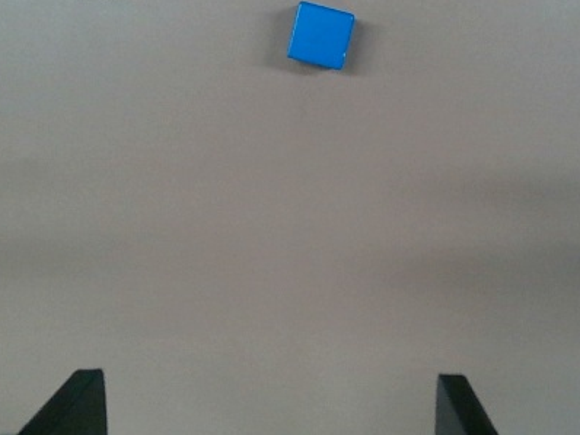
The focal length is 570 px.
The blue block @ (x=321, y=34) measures fifty millimetres across.
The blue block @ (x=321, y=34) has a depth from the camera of four hundred ninety-three millimetres.
